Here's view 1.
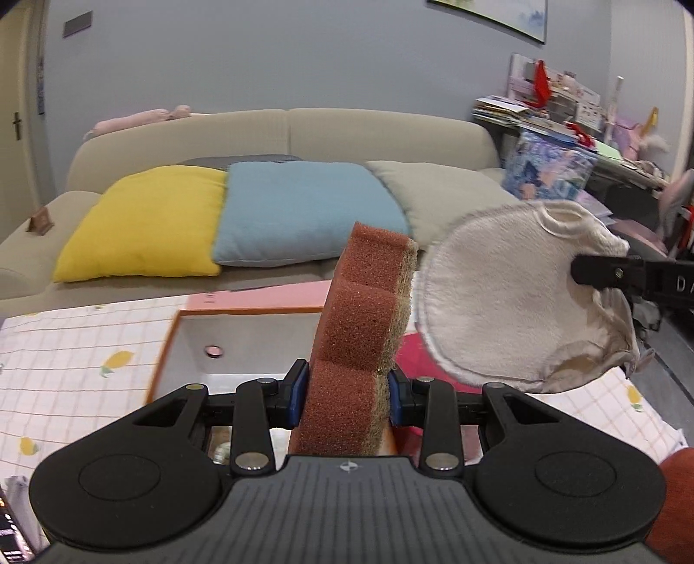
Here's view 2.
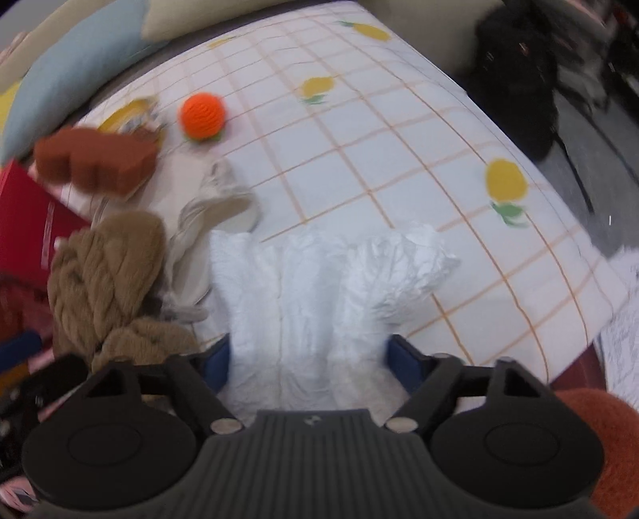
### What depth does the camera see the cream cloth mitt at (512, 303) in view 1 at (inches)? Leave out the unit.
8.0

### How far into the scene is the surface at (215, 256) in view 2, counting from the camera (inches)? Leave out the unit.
5.5

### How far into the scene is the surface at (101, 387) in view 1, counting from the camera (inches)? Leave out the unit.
14.1

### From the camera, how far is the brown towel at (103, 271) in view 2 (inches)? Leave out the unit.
5.8

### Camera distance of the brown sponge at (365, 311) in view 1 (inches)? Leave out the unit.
4.9

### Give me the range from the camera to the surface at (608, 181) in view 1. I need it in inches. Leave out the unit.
50.0

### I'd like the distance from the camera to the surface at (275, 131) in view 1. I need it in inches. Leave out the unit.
44.7

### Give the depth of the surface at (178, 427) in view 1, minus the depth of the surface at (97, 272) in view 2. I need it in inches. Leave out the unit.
-3.1

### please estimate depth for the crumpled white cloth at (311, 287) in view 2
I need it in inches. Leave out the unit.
5.0

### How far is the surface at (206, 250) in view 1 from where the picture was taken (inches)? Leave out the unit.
22.9

